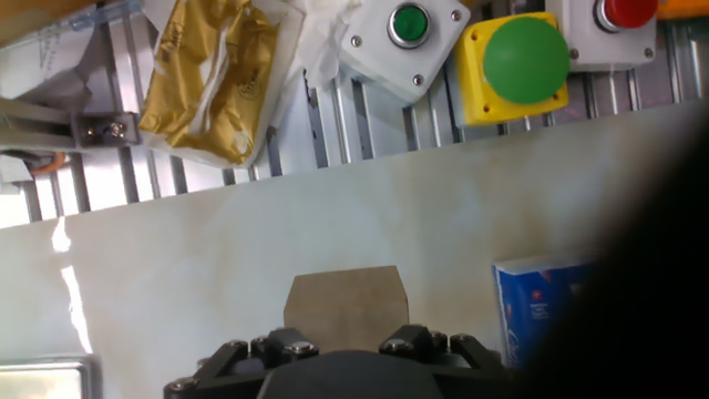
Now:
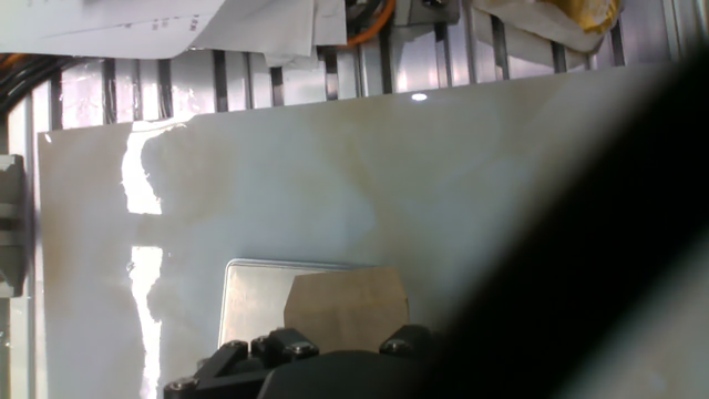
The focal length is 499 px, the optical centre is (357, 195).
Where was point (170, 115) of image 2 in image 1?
out of view
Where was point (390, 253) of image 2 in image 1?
[96, 342]
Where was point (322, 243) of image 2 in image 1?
[38, 339]
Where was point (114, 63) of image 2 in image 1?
out of view
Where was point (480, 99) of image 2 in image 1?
[162, 209]
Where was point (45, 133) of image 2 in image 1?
out of view
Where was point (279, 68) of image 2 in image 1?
out of view
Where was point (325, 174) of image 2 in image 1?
[34, 282]
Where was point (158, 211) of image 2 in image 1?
out of view
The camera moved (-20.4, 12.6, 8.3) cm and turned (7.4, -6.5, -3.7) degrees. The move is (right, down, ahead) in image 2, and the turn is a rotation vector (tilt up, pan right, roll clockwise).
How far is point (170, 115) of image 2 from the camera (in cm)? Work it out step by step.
In image 1: out of view, so can't triangulate
Depth ≈ 36.3 cm
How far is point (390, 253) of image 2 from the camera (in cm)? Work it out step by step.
In image 1: (96, 342)
Lens distortion: small
Without the rotation = (96, 342) rotated by (-7.4, 6.5, 3.7) degrees = (144, 390)
Parallax in x = 144 - 390 = -246 px
Pixels from centre = 144 - 357 = -213 px
Depth = (focal length · move right - pixels from centre · move ahead) / parallax = (499 · (-20.4) - (-213) · 8.3) / (-246) = (-10179.6 - (-1767.9)) / (-246) = -8411.7 / (-246) = 34.2 cm
